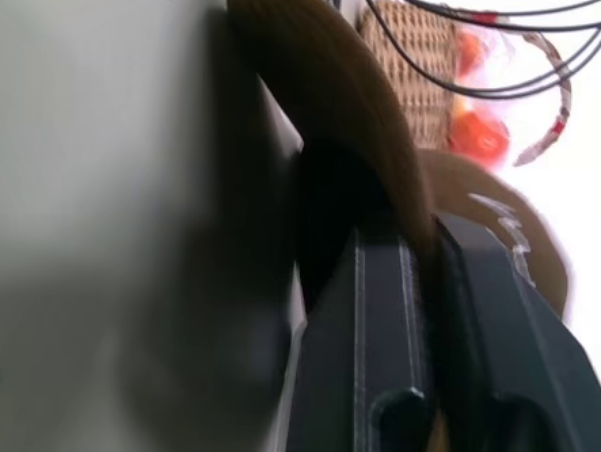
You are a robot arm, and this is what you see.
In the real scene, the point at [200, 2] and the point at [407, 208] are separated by 6.0 cm, point to point.
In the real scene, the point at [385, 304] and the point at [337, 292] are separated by 0.8 cm, point to point.
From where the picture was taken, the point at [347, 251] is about 7.6 cm away.
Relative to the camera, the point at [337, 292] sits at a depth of 7.2 cm.
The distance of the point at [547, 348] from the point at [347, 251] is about 2.8 cm.
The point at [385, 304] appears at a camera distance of 6.7 cm.
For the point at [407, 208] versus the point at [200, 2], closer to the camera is the point at [407, 208].
